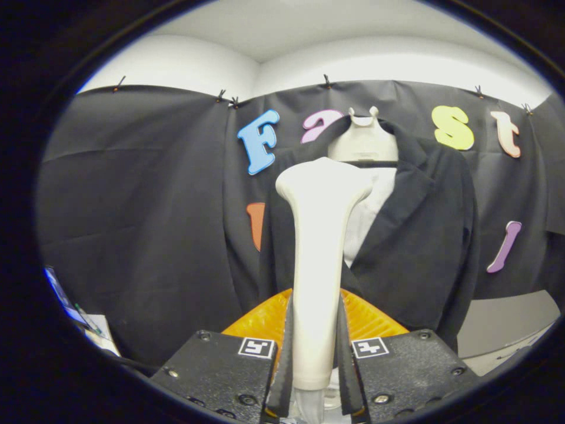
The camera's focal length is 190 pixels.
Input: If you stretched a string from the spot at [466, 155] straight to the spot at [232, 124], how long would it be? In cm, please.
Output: 113.1 cm
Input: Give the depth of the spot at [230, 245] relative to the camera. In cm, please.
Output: 91.2 cm
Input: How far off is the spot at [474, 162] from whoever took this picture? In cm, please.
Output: 41.1 cm
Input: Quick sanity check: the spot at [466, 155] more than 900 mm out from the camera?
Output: no
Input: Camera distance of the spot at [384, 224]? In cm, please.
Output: 25.1 cm
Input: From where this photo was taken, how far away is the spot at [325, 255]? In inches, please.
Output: 4.8 in
